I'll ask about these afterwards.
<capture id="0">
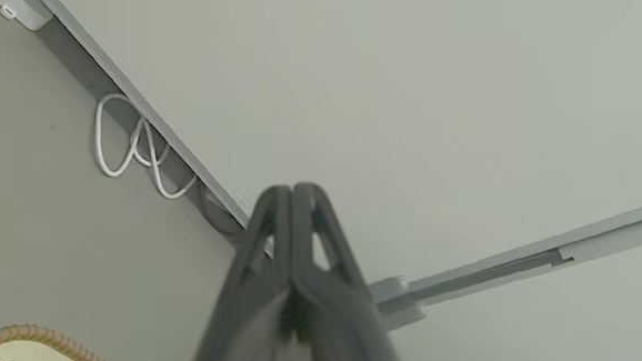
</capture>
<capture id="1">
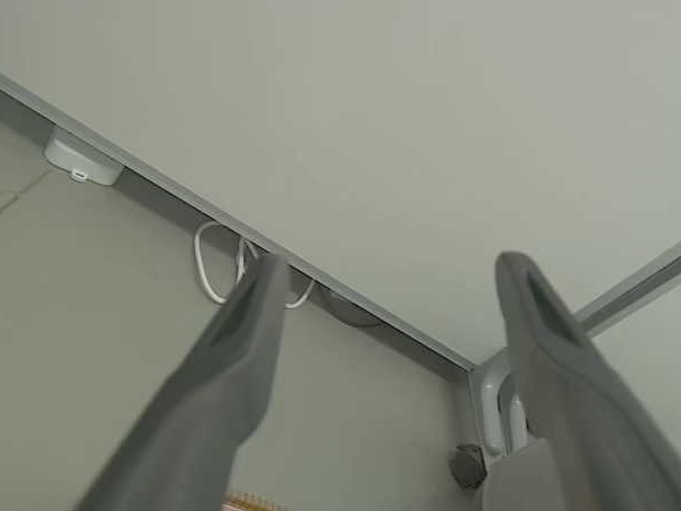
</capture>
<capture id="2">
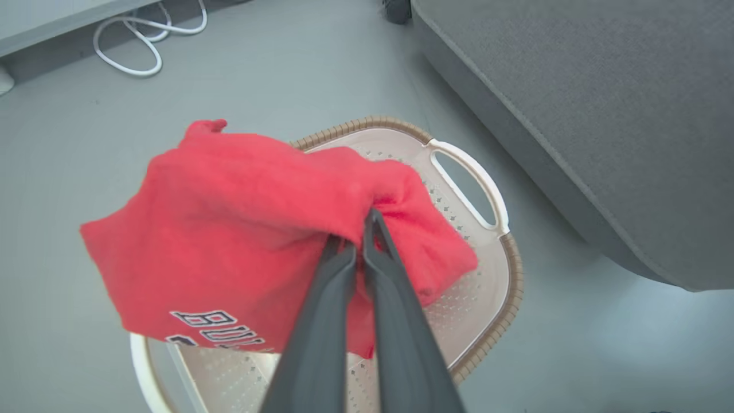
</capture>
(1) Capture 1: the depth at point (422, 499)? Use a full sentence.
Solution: Point (422, 499) sits 81.1 centimetres from the camera.
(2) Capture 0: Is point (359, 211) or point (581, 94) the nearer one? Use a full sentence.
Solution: From the camera's viewpoint, the closer of point (359, 211) and point (581, 94) is point (581, 94).
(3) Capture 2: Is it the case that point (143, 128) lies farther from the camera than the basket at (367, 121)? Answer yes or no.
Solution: yes
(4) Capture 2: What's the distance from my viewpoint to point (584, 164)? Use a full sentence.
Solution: In camera coordinates, point (584, 164) has a depth of 31.6 centimetres.
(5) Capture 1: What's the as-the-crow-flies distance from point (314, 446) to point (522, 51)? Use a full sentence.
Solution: Point (314, 446) and point (522, 51) are 56.8 centimetres apart.
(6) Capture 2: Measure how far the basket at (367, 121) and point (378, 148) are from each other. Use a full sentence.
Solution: The distance from the basket at (367, 121) to point (378, 148) is 4.0 centimetres.
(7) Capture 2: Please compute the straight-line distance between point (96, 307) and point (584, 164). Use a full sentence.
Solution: The distance from point (96, 307) to point (584, 164) is 60.6 centimetres.
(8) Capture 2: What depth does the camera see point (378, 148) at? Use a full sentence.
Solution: The z-distance from the camera to point (378, 148) is 31.5 centimetres.
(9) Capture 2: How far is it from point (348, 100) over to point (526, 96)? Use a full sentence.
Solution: The straight-line distance between point (348, 100) and point (526, 96) is 27.7 centimetres.
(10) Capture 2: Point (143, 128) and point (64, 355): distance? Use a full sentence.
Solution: The vector from point (143, 128) to point (64, 355) has a length of 31.6 centimetres.
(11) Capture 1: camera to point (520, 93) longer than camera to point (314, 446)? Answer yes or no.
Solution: no
